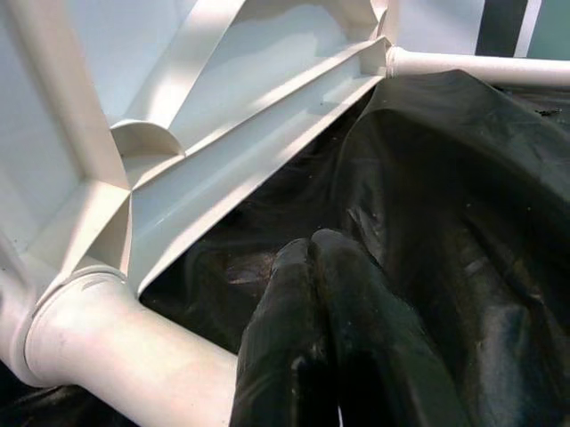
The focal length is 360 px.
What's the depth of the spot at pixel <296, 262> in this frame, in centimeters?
Approx. 8 cm
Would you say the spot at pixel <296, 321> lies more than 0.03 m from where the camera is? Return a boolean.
True
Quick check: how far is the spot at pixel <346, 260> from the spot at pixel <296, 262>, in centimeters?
Approx. 1 cm
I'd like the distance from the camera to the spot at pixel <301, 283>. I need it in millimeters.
Approx. 70 mm
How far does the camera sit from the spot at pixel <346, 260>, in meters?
Approx. 0.07 m
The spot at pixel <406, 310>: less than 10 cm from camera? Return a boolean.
True
